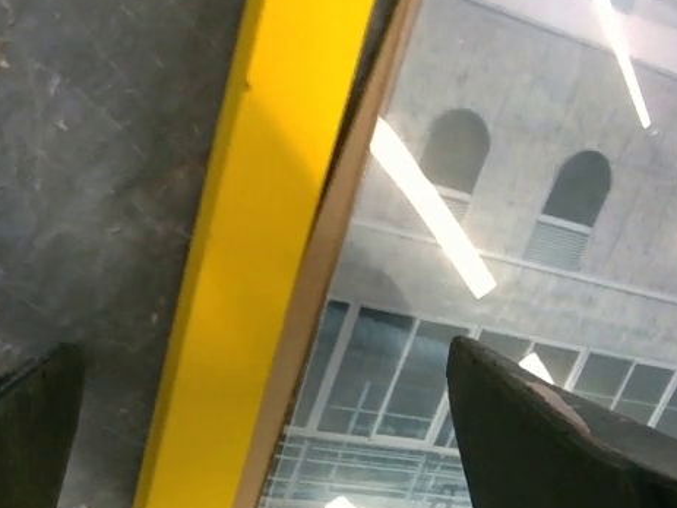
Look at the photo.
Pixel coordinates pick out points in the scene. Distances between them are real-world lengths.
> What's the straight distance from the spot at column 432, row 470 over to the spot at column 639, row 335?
70 mm
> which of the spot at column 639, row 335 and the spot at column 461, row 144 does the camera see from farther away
the spot at column 639, row 335
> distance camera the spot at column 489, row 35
147 mm
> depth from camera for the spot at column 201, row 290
126 mm
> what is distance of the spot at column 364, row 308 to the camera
159 mm
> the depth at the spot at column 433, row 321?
166 mm
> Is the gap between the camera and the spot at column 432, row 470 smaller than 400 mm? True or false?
true
